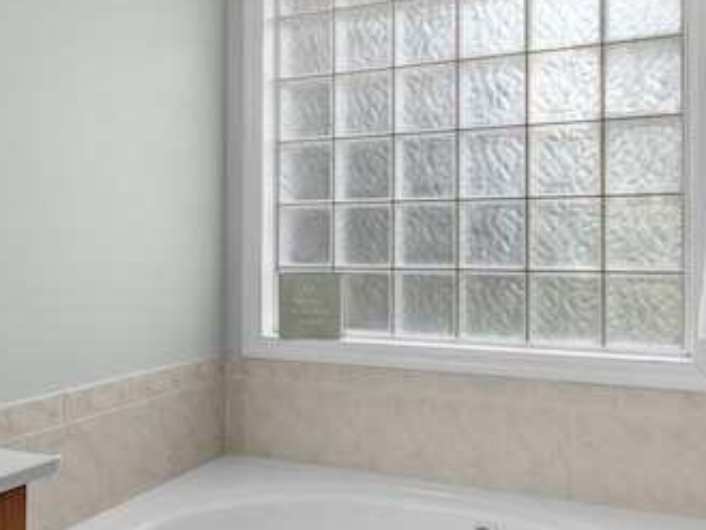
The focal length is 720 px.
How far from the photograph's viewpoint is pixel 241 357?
7.21 feet

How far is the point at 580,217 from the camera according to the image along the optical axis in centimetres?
182

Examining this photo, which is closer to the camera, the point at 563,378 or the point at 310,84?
the point at 563,378

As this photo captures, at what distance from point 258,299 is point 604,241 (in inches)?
39.5

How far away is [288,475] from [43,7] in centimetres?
133

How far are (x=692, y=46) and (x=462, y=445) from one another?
1.15m

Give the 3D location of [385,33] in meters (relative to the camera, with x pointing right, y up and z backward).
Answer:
(0.10, 0.67, -2.09)

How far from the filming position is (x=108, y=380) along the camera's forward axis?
1807 mm

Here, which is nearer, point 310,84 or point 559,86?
point 559,86

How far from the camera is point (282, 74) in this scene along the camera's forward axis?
2233 millimetres

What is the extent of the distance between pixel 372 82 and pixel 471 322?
29.7 inches

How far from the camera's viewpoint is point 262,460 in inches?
85.9

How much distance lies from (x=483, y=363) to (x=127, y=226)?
977 mm

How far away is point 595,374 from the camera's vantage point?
1737 mm

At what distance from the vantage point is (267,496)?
193cm

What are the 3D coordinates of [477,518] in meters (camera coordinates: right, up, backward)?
(0.31, -0.63, -1.75)

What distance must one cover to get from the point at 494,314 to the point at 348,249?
48 cm

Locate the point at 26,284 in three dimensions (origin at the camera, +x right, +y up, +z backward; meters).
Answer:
(-0.70, -0.04, -1.60)

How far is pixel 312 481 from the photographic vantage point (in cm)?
199

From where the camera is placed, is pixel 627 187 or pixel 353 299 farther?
pixel 353 299

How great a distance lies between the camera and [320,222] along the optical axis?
2170 millimetres
